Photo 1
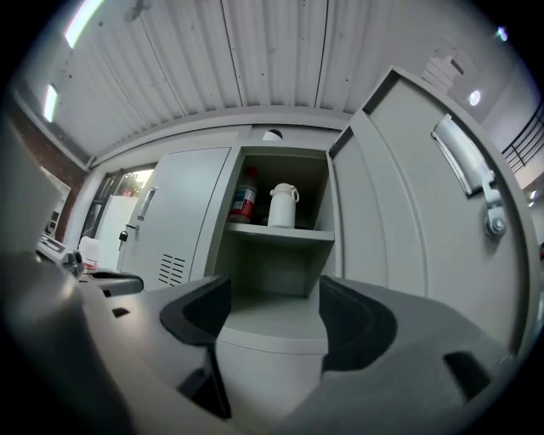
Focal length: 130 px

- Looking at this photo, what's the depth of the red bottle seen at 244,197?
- Roughly 38.2 centimetres
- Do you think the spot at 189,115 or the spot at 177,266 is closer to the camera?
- The spot at 177,266
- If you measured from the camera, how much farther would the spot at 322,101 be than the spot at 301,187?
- Roughly 48.4 centimetres
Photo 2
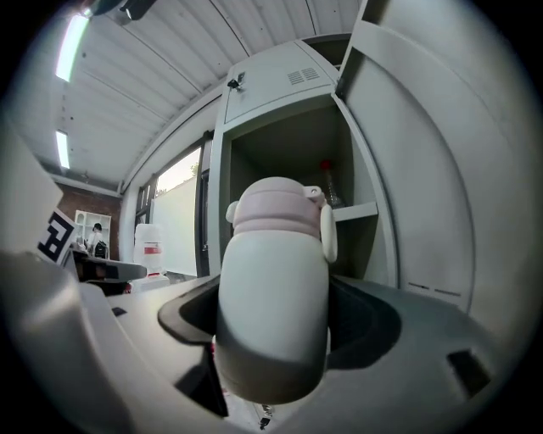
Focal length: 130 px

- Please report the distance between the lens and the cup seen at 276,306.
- Roughly 5.3 centimetres
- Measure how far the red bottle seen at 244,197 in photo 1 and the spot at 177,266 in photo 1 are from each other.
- Roughly 25.3 centimetres
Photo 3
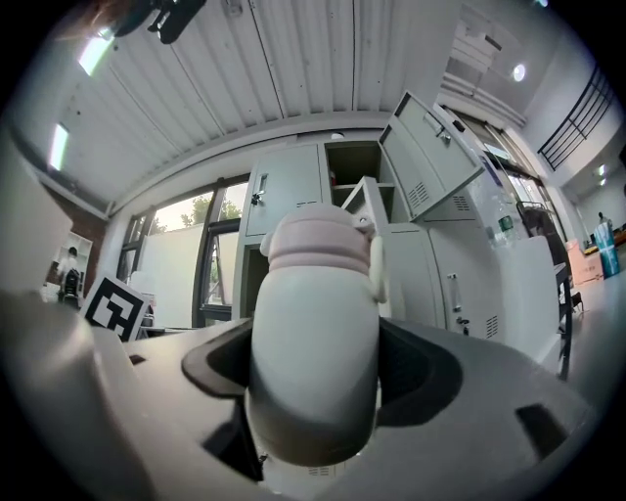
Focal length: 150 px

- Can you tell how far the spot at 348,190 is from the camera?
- Roughly 55.0 centimetres
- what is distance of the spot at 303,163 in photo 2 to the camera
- Roughly 45.0 centimetres
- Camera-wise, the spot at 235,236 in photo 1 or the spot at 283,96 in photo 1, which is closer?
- The spot at 235,236 in photo 1
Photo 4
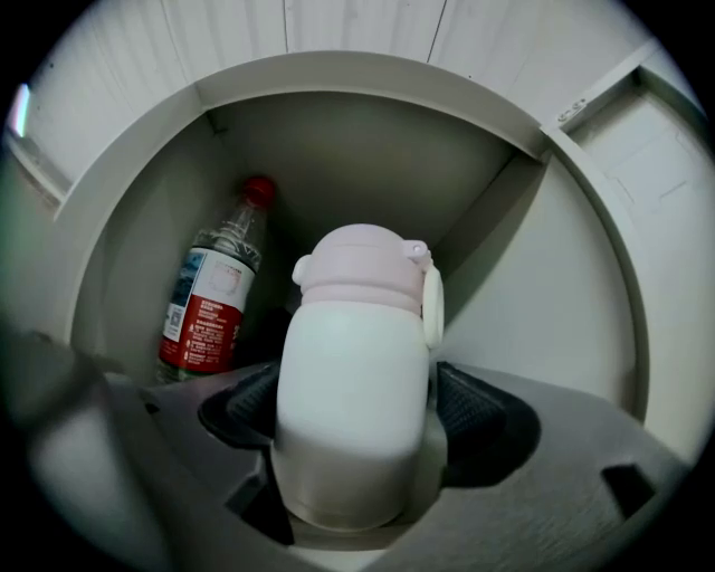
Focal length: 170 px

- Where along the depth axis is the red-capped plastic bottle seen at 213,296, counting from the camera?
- Roughly 10.0 centimetres
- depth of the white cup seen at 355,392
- Roughly 5.2 centimetres
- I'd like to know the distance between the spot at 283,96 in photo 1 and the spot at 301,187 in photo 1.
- Roughly 113.9 centimetres
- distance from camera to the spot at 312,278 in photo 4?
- Roughly 7.6 centimetres
